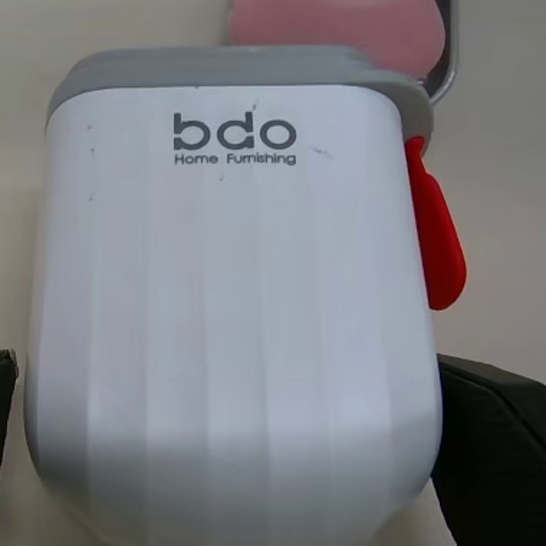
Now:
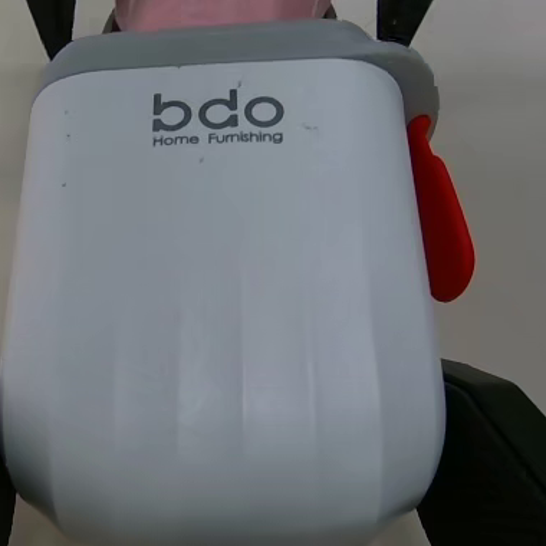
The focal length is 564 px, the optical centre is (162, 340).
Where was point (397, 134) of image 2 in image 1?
moved
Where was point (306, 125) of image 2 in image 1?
moved
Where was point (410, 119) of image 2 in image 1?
on the gripper
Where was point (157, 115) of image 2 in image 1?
moved
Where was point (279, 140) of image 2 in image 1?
moved
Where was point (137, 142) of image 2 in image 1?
moved
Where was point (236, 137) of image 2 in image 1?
moved
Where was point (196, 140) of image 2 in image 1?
moved
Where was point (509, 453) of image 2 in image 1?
on the gripper
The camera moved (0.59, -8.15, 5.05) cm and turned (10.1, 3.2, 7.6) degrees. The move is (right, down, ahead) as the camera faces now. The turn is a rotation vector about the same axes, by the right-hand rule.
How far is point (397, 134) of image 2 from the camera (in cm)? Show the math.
Same point in image 1: it moved, so can't triangulate
Estimated depth ≈ 8.7 cm
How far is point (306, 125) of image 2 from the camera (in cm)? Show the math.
Same point in image 1: it moved, so can't triangulate
Estimated depth ≈ 8.3 cm
